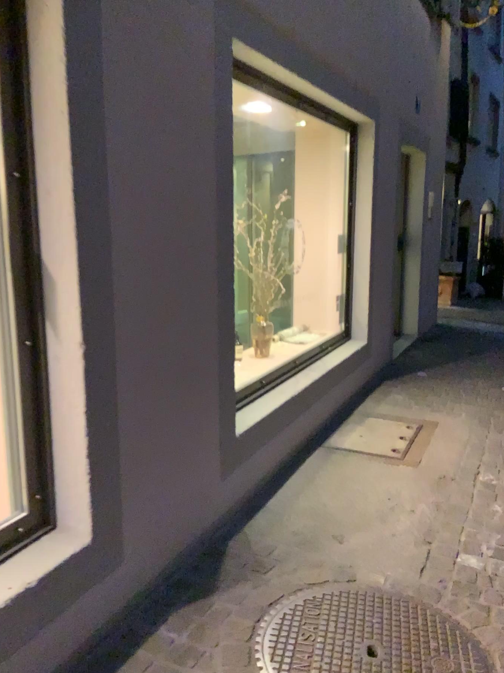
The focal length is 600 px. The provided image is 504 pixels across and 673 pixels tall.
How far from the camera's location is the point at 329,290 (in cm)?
475

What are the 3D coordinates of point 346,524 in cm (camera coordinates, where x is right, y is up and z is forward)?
(42, -83, 268)

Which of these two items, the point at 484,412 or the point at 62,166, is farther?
the point at 484,412

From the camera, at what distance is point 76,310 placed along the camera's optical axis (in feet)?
5.74

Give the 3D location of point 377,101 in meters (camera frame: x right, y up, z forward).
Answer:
(1.00, 1.87, 4.74)

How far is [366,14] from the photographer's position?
14.3ft

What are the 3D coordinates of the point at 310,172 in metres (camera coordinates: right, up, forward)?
(0.46, 1.29, 4.69)

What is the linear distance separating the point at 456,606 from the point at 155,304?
1493mm

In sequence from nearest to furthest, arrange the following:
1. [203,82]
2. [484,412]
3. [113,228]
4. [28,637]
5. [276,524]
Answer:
[28,637], [113,228], [203,82], [276,524], [484,412]

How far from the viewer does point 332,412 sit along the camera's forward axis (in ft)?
13.3

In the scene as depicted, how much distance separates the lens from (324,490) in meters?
3.02

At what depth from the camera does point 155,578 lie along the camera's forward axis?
2.18 meters

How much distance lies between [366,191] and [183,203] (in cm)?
287

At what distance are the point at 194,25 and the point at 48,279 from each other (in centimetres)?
110

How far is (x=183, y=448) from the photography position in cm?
231

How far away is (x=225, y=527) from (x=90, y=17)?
1.99 meters

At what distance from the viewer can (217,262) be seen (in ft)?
8.07

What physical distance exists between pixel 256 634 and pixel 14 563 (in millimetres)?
799

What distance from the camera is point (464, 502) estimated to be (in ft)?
9.55

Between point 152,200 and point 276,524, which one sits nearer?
point 152,200

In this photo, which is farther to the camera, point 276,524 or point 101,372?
point 276,524

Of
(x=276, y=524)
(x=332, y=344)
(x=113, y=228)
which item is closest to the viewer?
(x=113, y=228)

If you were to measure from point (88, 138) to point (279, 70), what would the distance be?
1601 millimetres
